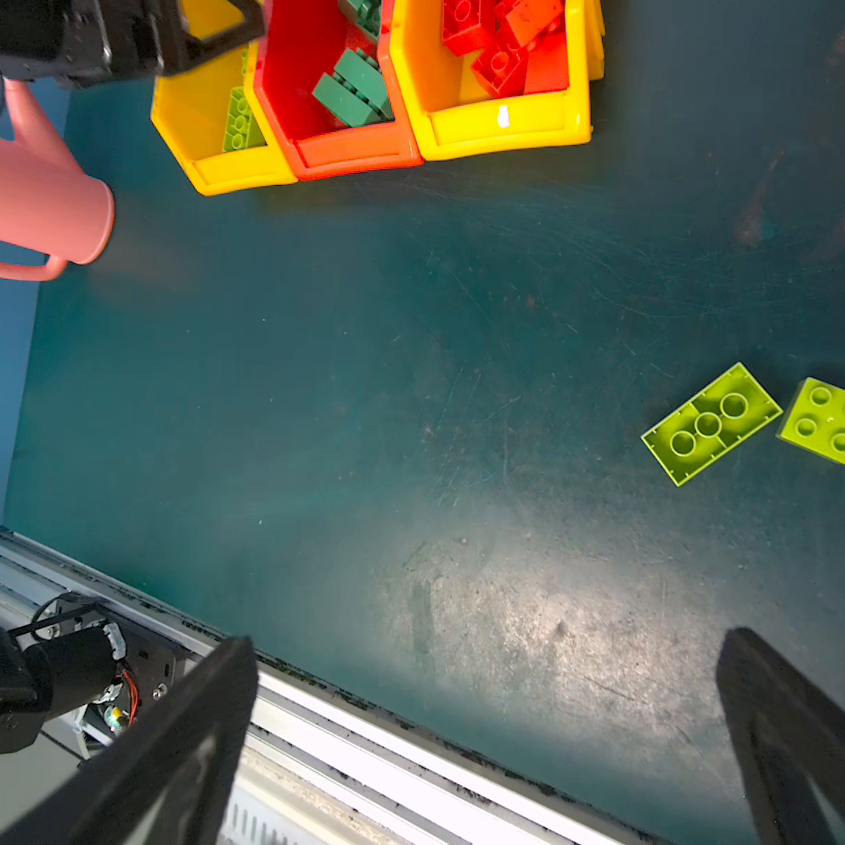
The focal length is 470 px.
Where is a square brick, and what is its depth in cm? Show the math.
Location: (827, 420)
Edges: (815, 452), (842, 389)
Size in pixels = √((842 − 815)² + (452 − 389)²) = 69 px
Real size ≈ 3.3 cm
Depth = focal length × real size / size in pixels = 470 × 3.3 / 69 = 22.5 cm
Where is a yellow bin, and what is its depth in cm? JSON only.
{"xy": [239, 170], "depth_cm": 40.8}
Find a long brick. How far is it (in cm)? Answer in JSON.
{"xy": [710, 424], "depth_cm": 26.4}
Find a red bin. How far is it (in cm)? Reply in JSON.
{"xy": [358, 156], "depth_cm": 35.5}
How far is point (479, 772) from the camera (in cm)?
31.3
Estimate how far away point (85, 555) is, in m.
0.51
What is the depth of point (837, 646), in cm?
24.5
